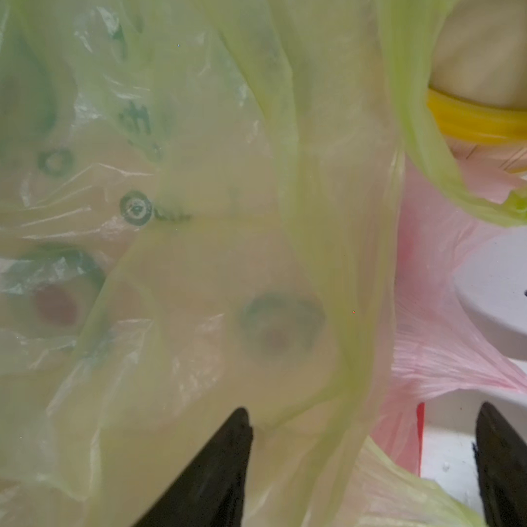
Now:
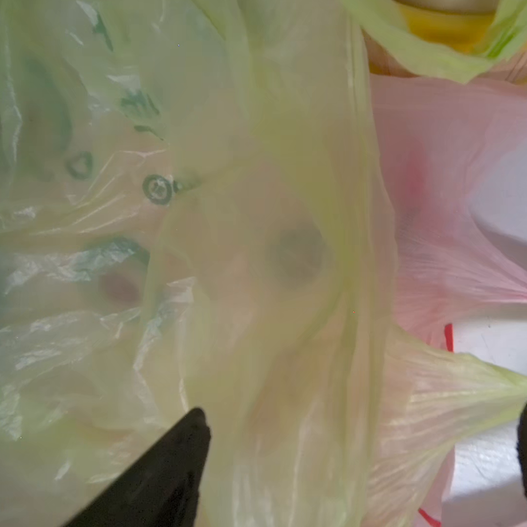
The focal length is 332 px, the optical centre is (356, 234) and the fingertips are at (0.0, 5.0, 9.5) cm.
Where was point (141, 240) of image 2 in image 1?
[98, 261]
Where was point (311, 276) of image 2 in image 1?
[295, 353]
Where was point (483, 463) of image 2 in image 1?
out of view
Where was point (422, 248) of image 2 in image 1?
[403, 318]
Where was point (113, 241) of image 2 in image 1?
[63, 256]
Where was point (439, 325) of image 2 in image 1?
[412, 404]
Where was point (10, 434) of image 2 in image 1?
out of view
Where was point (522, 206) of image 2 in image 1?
[503, 288]
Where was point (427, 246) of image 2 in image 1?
[408, 317]
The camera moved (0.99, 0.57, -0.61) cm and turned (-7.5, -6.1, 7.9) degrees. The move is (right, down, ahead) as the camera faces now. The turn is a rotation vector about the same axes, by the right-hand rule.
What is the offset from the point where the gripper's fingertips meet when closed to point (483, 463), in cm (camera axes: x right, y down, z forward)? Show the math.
Match in image 1: out of view, so can't triangulate
Depth ≈ 17.3 cm
Right of the camera ≈ 6.6 cm
Down from the camera ≈ 11.2 cm
From the fingertips = (right, down, depth) - fingertips = (6.6, 11.2, 17.3) - (0.0, 5.0, 9.5) = (6.6, 6.2, 7.8) cm
Between the fingers? no
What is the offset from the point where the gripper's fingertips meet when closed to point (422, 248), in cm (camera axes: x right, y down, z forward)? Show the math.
Match in image 1: (403, 318)
Lens distortion: small
Corrected for the turn = (403, 318) rotated by (7.5, 6.1, -7.9) degrees = (446, 265)
Shift in x = 446 - 422 = 24 px
Pixels from centre = 446 - 356 = 90 px
Depth = (focal length * move right - pixels from centre * move ahead) / shift = (332 * 0.99 - 90 * (-0.61)) / 24 = (328.68 - (-54.9)) / 24 = 383.58 / 24 = 16.0 cm
Right of the camera = (x - centre x) * depth / focal length = (422 - 356) * 16.0 / 332 = 3.2 cm
Down from the camera = (y - centre y) * depth / focal length = (248 - 234) * 16.0 / 332 = 0.7 cm
From the fingertips = (right, down, depth) - fingertips = (3.2, 0.7, 16.0) - (0.0, 5.0, 9.5) = (3.2, -4.3, 6.5) cm
Between the fingers? no
